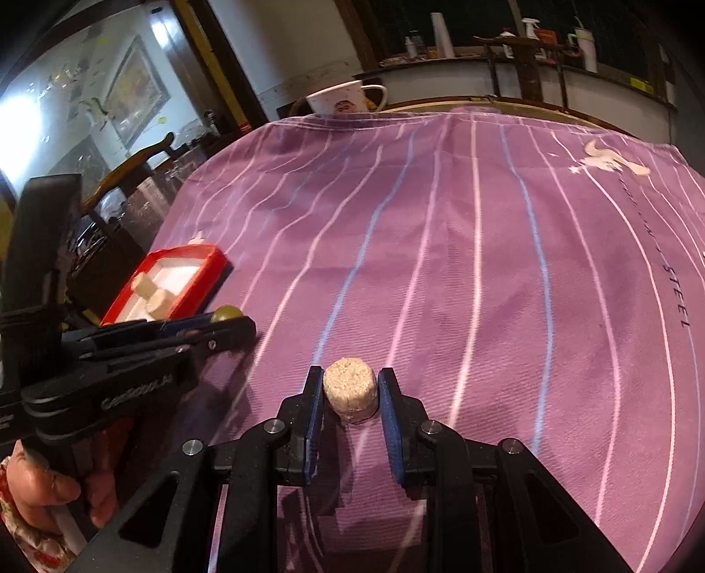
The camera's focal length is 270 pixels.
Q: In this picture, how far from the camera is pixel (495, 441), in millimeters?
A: 90
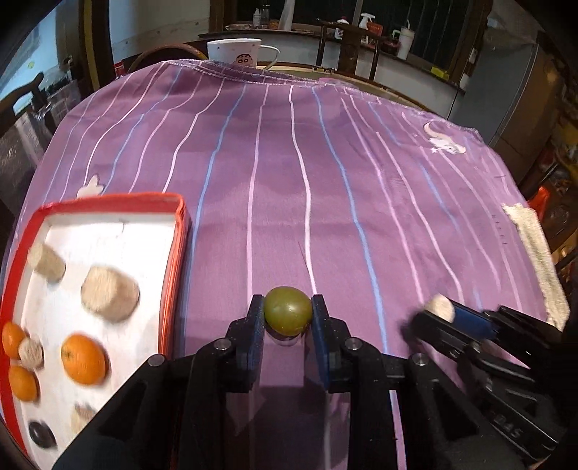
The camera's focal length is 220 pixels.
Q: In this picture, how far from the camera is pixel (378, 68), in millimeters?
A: 1035
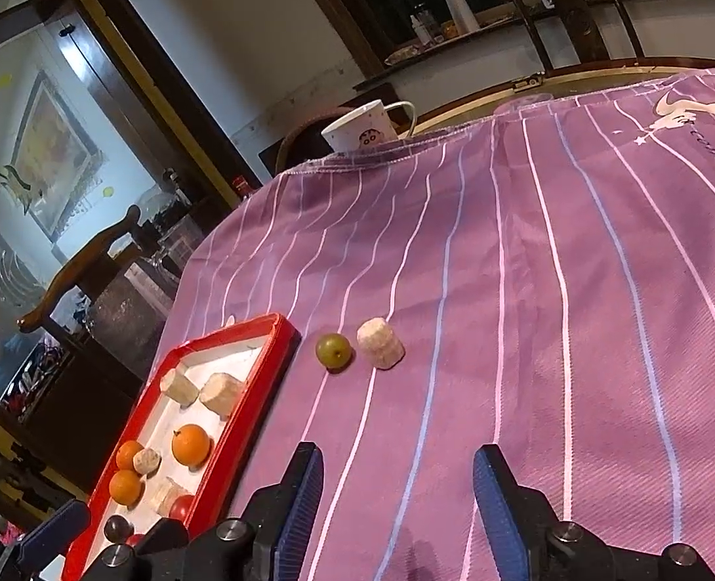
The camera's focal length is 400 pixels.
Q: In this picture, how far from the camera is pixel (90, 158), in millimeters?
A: 1362
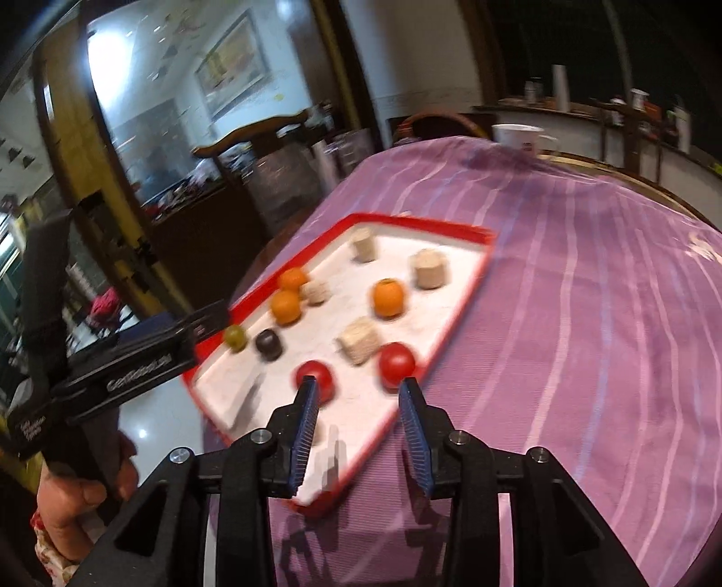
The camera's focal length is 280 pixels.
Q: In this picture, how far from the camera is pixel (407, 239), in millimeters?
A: 331
